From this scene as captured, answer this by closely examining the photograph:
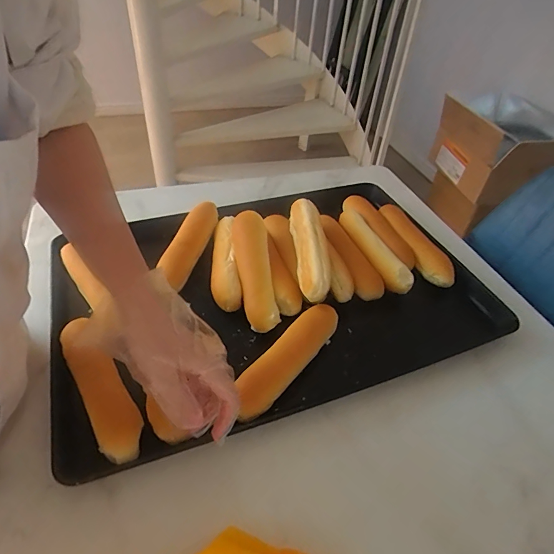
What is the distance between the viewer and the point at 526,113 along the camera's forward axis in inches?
43.88

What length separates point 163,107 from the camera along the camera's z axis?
1.60 metres

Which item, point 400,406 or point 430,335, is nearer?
point 400,406

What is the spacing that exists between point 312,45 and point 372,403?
189.8cm

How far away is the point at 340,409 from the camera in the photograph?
45.7cm

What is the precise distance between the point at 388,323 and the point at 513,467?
0.687 feet

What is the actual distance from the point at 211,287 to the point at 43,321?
21.2cm

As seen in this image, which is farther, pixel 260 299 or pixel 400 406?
pixel 260 299

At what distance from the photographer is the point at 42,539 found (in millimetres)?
350

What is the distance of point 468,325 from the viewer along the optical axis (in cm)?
51.8

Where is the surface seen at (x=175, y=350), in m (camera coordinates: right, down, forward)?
(-0.083, 0.060, 0.322)

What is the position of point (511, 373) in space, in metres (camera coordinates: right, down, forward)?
(0.296, 0.121, 0.495)

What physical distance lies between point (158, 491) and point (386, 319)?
34.7cm

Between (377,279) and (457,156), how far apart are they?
1.00 metres

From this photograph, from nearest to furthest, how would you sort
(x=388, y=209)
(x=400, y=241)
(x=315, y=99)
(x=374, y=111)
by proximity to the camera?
(x=400, y=241), (x=388, y=209), (x=374, y=111), (x=315, y=99)

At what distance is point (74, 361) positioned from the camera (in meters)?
0.45

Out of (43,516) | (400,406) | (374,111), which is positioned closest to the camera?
(43,516)

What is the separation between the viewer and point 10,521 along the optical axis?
361 millimetres

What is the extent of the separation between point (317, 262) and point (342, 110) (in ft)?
4.94

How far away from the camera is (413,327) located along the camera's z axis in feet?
1.73

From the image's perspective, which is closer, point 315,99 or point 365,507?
point 365,507

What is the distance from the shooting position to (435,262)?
58.9 centimetres

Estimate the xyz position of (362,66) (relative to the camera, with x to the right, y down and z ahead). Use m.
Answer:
(0.368, -0.904, 1.688)
